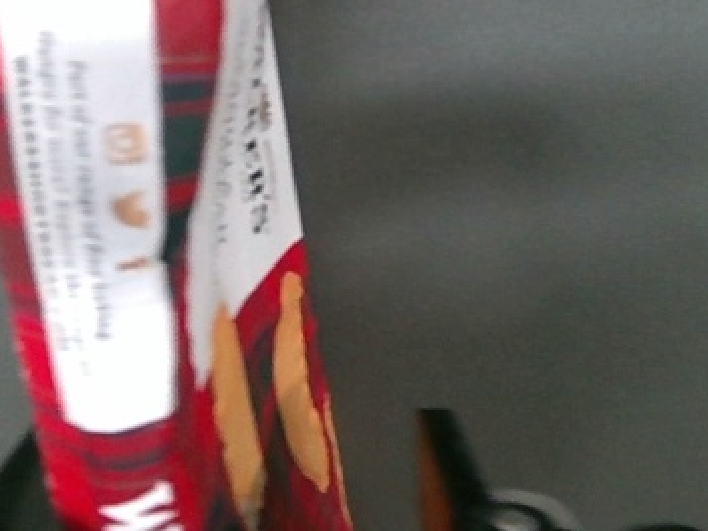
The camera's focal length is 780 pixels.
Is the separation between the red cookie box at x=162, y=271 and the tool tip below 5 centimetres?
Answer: no
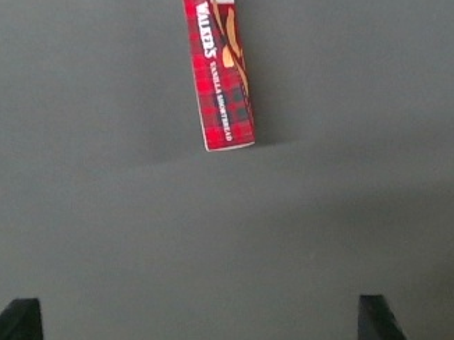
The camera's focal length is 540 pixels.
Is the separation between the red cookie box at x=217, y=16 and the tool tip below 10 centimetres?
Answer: no
